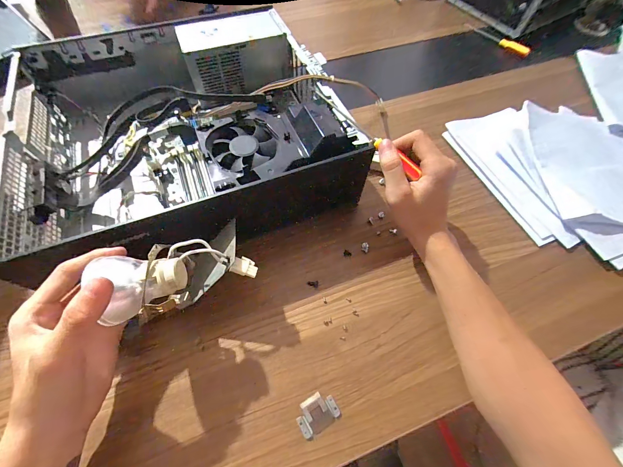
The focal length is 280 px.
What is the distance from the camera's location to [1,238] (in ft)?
0.806

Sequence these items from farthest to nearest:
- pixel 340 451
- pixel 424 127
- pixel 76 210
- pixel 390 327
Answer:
pixel 424 127 → pixel 76 210 → pixel 390 327 → pixel 340 451

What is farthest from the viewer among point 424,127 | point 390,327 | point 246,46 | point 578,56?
point 578,56

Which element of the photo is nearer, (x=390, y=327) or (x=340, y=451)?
(x=340, y=451)

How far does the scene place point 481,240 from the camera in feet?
1.208

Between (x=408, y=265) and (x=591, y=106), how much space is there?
546 millimetres

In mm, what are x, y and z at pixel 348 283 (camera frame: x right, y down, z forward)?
(44, 59, 326)

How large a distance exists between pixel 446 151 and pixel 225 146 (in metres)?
0.341

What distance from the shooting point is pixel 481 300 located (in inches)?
10.59

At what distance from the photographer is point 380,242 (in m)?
0.353

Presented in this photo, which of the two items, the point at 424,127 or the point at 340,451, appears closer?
the point at 340,451

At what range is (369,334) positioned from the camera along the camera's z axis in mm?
301

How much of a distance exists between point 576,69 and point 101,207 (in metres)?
0.944

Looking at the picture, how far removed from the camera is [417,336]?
301 mm

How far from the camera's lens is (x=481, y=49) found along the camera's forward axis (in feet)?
2.218

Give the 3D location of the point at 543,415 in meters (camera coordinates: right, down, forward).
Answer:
(0.187, 0.147, 0.227)

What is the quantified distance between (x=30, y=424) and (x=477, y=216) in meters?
0.486

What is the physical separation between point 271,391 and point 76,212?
1.068 ft

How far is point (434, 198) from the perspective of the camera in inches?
10.88

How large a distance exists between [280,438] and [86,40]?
563 millimetres

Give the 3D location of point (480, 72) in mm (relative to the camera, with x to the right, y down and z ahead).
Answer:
(423, -403, 695)

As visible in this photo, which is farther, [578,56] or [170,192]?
[578,56]

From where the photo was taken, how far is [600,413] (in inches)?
17.57
